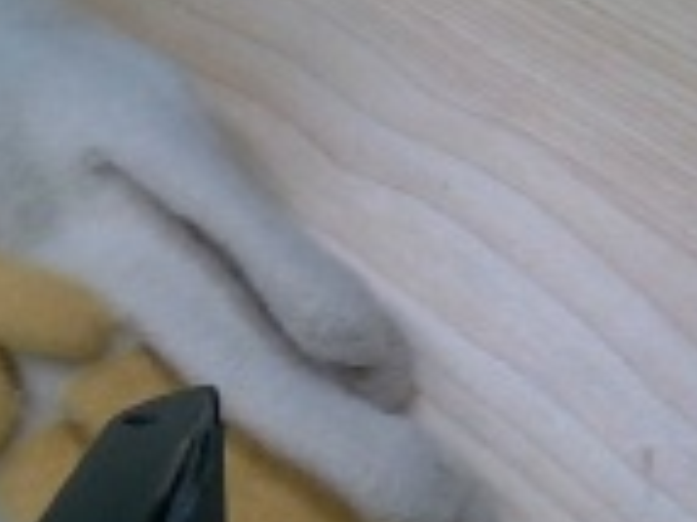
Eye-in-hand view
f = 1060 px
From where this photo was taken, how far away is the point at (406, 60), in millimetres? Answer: Looking through the camera, the point at (406, 60) is about 251mm away.
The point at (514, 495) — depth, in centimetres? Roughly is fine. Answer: Seen from the camera, the point at (514, 495) lies at a depth of 18cm.
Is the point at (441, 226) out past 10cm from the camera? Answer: yes
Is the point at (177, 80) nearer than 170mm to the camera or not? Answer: no
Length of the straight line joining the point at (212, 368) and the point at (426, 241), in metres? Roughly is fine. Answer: The point at (212, 368) and the point at (426, 241) sit about 0.07m from each other.
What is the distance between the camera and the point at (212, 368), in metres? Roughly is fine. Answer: Seen from the camera, the point at (212, 368) lies at a depth of 0.17m.
